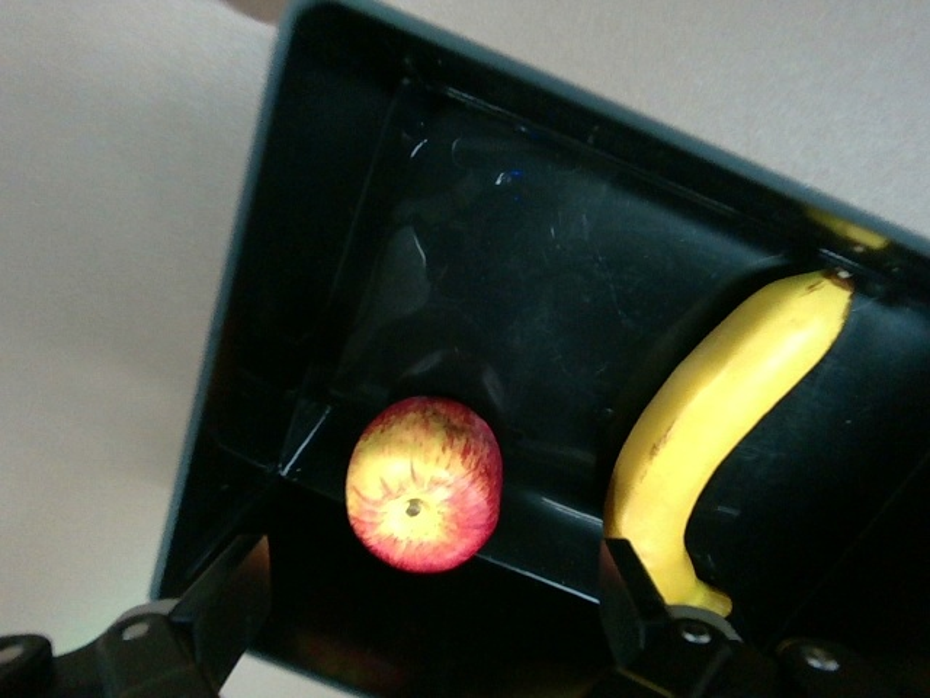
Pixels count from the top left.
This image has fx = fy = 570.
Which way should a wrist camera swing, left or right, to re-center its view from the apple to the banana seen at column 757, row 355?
Right
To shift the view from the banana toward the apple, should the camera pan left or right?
Left
